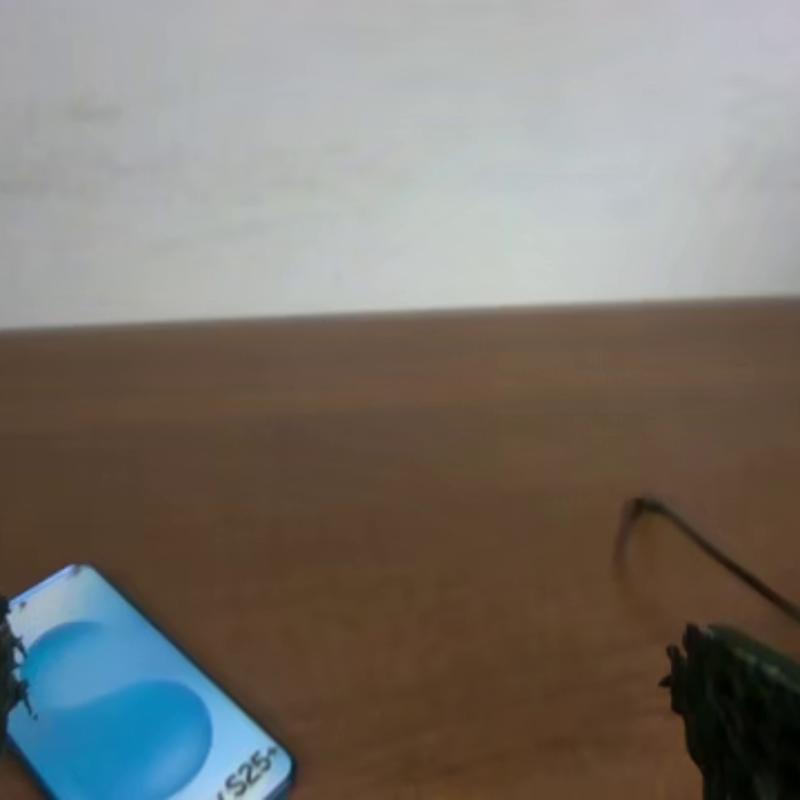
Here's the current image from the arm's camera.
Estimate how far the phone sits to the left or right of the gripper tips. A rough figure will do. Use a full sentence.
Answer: The off-center distance of the phone from the gripper centerline is 9 centimeters left.
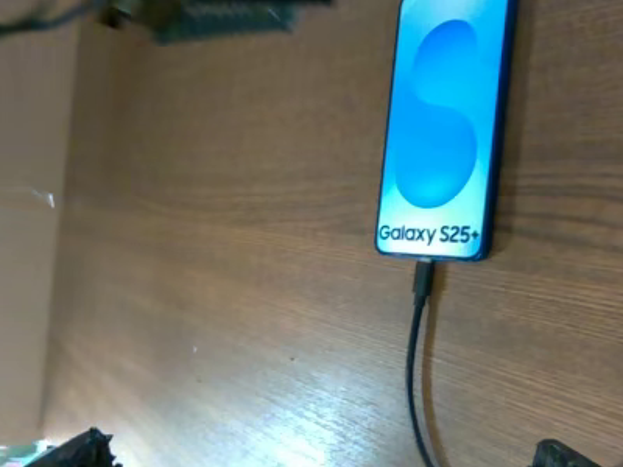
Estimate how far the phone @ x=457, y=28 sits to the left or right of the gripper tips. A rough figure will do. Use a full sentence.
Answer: The off-center distance of the phone from the gripper centerline is 7 centimeters right.
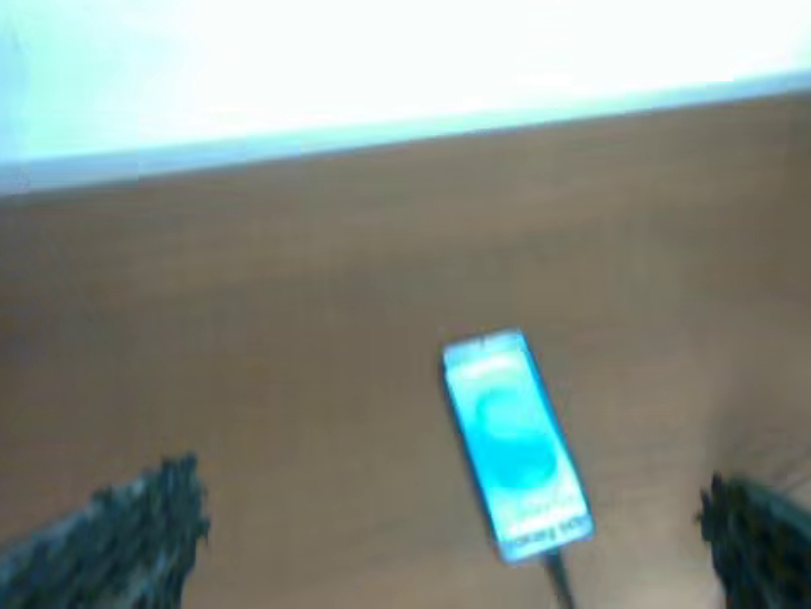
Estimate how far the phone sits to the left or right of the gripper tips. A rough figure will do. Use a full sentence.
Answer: The off-center distance of the phone from the gripper centerline is 4 centimeters right.
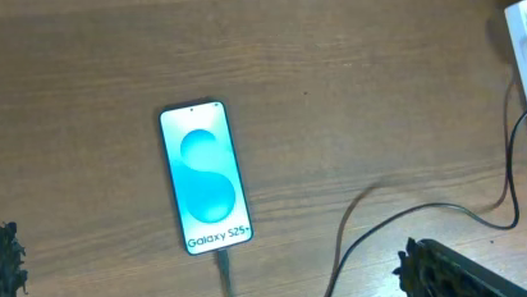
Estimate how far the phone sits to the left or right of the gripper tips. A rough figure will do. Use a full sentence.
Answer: The off-center distance of the phone from the gripper centerline is 1 centimeter left.
